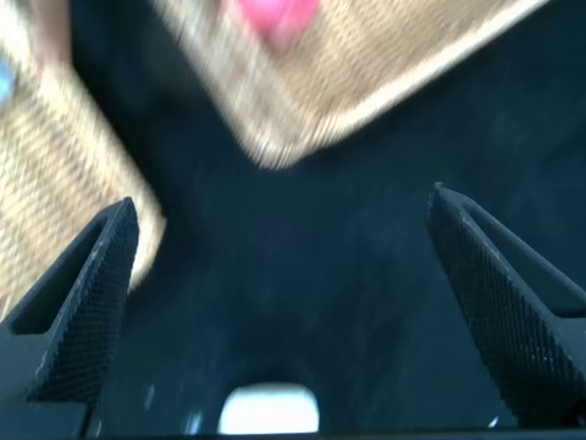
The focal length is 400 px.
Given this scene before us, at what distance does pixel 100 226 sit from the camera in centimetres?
9.8

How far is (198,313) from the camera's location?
240mm

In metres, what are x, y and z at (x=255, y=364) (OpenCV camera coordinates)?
(-0.024, 0.093, 0.253)

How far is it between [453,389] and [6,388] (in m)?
0.319

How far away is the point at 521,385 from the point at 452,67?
29.3cm

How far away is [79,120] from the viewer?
209 millimetres

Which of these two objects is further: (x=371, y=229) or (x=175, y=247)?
(x=371, y=229)

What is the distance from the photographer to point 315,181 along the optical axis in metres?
0.272

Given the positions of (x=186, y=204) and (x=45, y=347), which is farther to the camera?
(x=186, y=204)

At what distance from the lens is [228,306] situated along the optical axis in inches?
9.74

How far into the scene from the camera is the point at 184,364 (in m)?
0.235

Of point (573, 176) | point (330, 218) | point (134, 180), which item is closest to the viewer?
point (134, 180)

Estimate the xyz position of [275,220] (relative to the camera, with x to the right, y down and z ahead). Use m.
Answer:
(-0.012, 0.000, 0.262)

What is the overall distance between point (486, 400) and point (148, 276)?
27.6cm

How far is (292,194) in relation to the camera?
0.874 ft

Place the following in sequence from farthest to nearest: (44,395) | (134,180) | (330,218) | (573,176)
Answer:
(573,176), (330,218), (134,180), (44,395)

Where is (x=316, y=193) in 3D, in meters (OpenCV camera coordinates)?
(0.015, -0.018, 0.273)

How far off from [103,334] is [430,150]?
0.913 ft

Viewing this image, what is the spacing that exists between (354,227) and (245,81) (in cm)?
12.4

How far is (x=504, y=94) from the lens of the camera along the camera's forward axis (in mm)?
346

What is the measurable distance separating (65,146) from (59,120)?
0.048 ft

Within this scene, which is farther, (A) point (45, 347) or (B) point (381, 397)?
(B) point (381, 397)

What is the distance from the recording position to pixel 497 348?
0.095 meters
